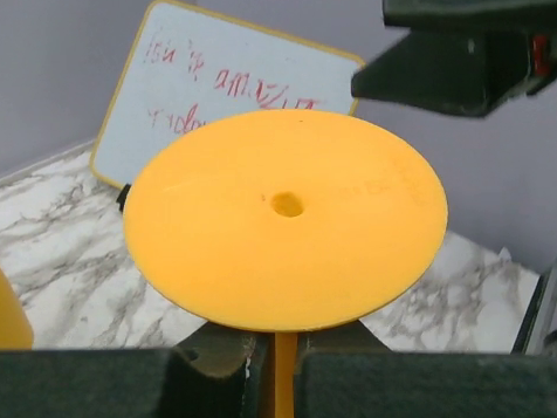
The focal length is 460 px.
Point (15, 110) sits 0.689 meters from the camera.
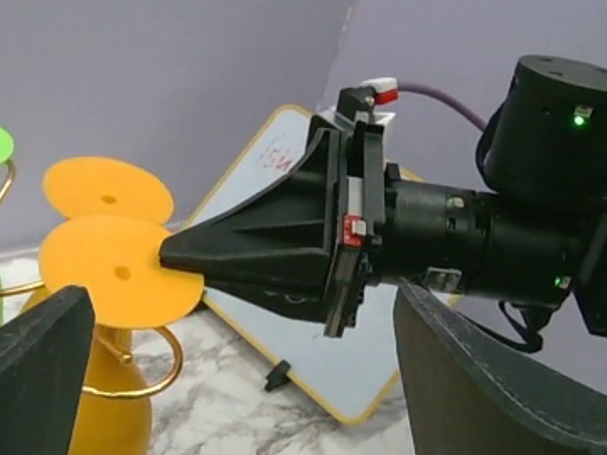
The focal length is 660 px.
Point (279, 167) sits 0.870 meters from the camera.
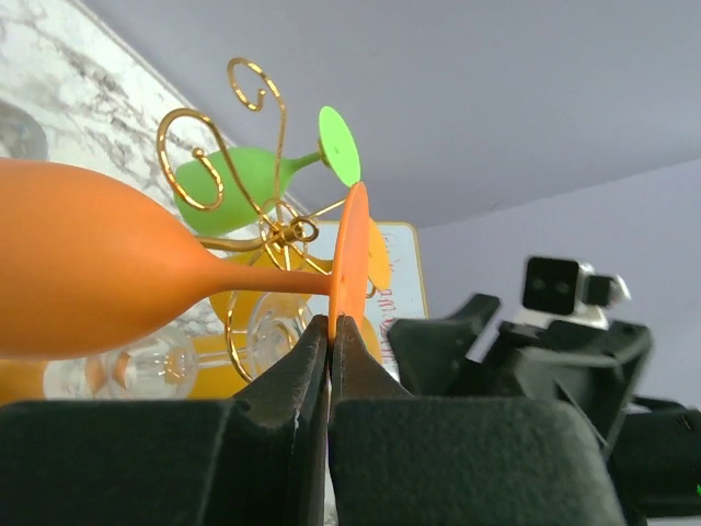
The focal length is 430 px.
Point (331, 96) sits 0.729 meters from the camera.
